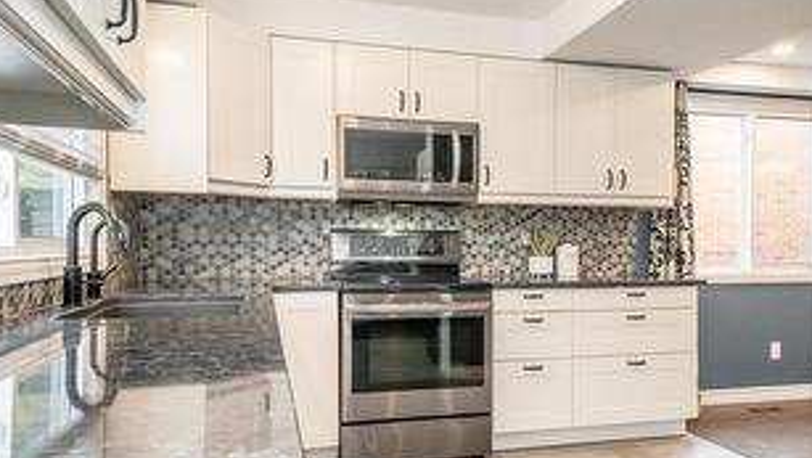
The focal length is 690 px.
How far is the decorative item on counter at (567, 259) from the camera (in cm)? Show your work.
Endpoints: (567, 242), (567, 281)
Physical size: about 23.5 cm
Size in pixels = 281 - 242 = 39 px
Distance from the camera = focal length * physical size / size in pixels = 690 * 23.5 / 39 = 415.8 cm
